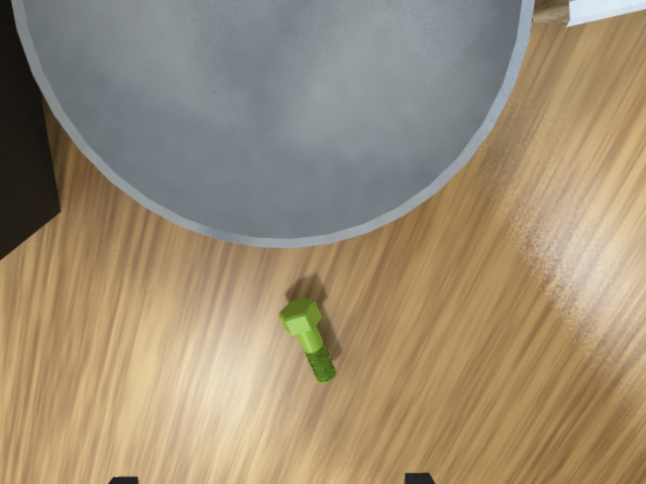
Comparing the spot at pixel [624, 8] with the bolt at [310, 337], the nearer to the camera is the spot at pixel [624, 8].
The estimated depth of the bowl at [277, 104] from the camera is 18.3 cm.
The spot at pixel [645, 114] sits 18.1 cm from the camera.
